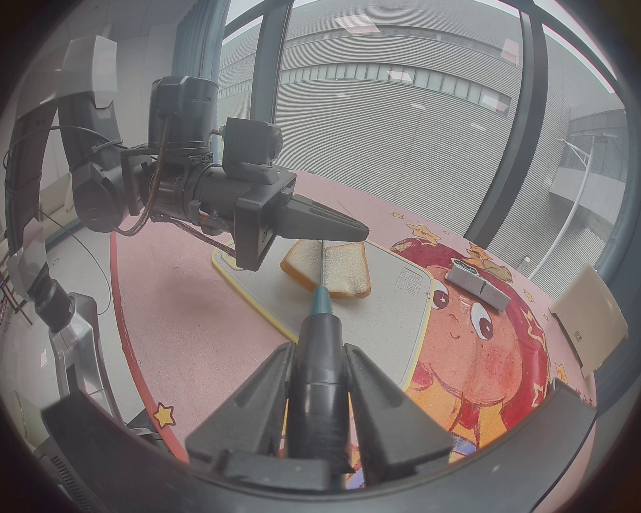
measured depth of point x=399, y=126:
68 cm
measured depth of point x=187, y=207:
12 cm
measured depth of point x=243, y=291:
17 cm
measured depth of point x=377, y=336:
15 cm
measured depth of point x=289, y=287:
19 cm
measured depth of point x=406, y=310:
18 cm
